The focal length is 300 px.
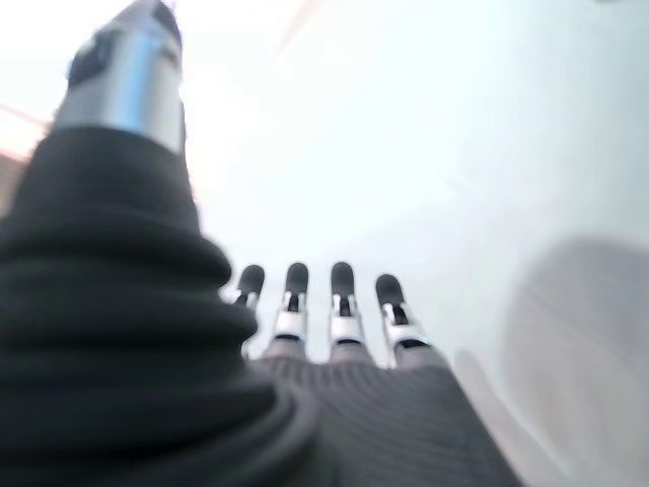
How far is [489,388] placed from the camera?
0.258 metres

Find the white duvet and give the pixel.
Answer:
(456, 151)

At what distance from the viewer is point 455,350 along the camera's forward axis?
276mm

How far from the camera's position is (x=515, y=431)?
24.1 centimetres

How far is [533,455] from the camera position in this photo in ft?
0.757

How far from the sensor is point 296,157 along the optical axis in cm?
51.2

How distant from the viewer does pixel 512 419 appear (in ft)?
0.805

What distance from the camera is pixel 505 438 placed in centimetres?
24.3

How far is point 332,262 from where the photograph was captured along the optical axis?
15.19 inches
